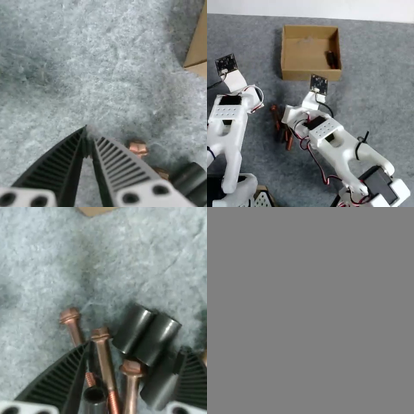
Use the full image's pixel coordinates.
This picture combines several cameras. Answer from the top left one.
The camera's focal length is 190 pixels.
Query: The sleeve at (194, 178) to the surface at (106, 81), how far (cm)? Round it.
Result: approx 11 cm
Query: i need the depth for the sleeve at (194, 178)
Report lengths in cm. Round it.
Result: 17 cm, roughly.
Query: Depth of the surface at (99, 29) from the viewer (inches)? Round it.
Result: Depth: 7 in.
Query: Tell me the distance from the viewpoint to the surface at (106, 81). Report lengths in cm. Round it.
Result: Its depth is about 17 cm.
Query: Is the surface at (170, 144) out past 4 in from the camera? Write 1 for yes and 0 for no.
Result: 1
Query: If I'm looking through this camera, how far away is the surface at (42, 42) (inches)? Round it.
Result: 6 in, roughly.
